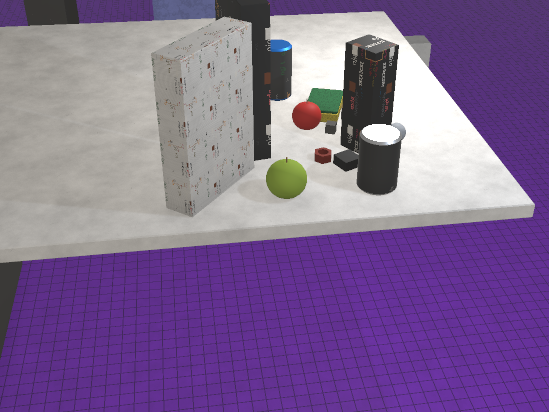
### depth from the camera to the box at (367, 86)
It's roughly 136 cm from the lens.

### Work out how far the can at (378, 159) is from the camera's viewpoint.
It's 128 cm away.

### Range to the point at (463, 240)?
Approximately 258 cm.

